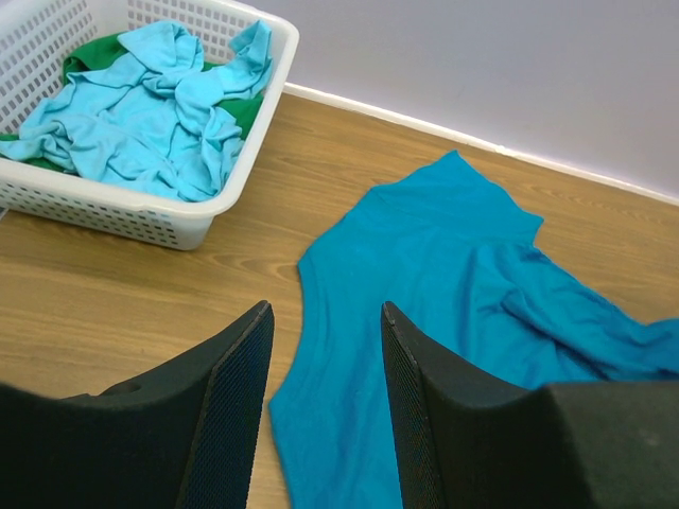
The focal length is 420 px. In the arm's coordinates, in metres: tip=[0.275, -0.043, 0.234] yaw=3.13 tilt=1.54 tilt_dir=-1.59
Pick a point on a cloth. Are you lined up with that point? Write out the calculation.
Cloth: pixel (437, 243)
Where the gripper would land if it went straight down: (260, 456)
Error right in the image ~ 0.181 m
Error up in the image ~ 0.247 m
Image right, in the arm's axes = (cos(yaw), sin(yaw)) = (cos(3.13), sin(3.13)) = (-1.000, 0.012)
Image up, in the arm's axes = (-sin(yaw), cos(yaw)) = (-0.012, -1.000)
Move = error right * image right + error up * image up = 0.181 * (-1.000, 0.012) + 0.247 * (-0.012, -1.000) = (-0.184, -0.245) m
New position = tip + move = (0.275, -0.043) + (-0.184, -0.245) = (0.091, -0.288) m
Length of the move = sqrt((-0.184)**2 + (-0.245)**2) = 0.306 m
Lined up (within 0.02 m)? 0.306 >= 0.02, so no
